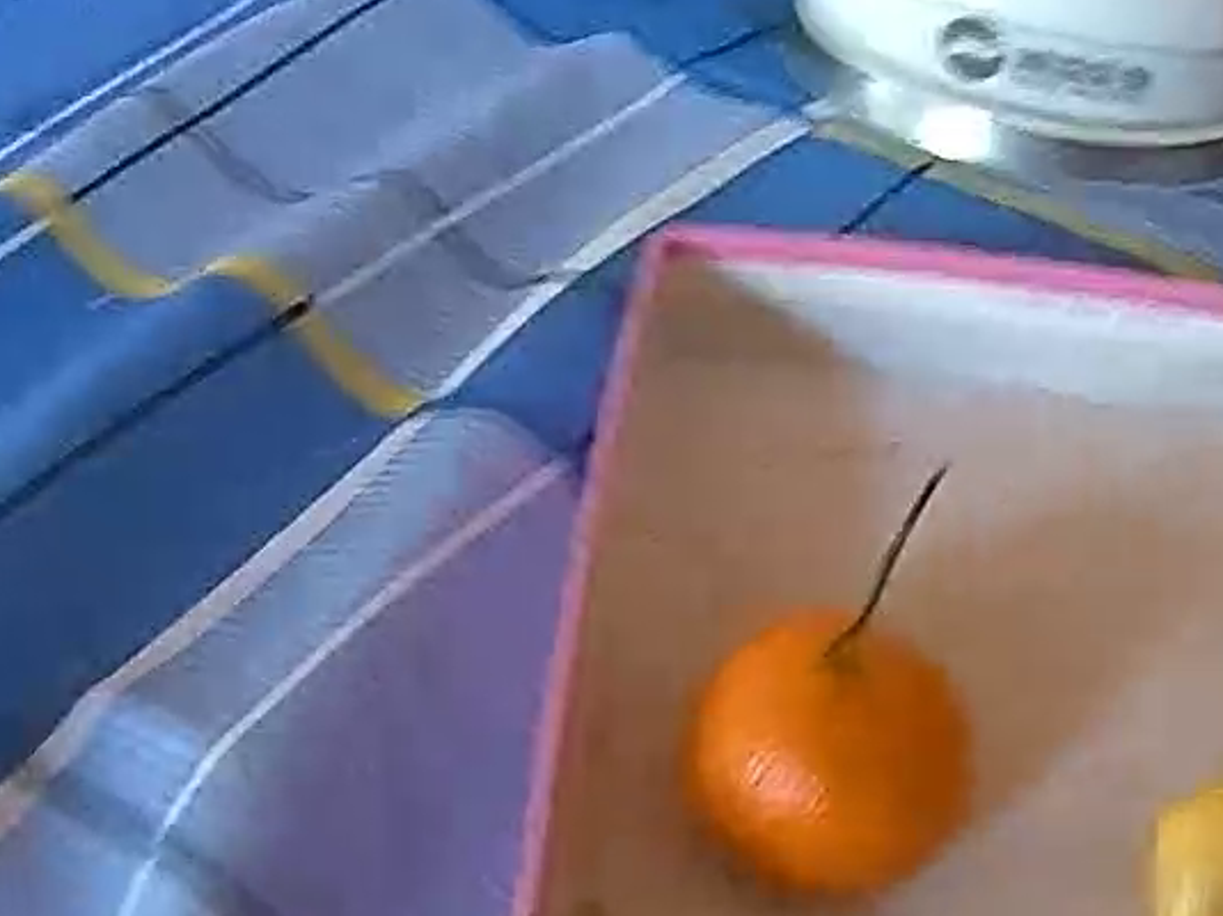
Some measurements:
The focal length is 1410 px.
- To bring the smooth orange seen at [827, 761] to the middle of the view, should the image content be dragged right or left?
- left
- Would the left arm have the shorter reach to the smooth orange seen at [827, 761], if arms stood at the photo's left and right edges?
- no
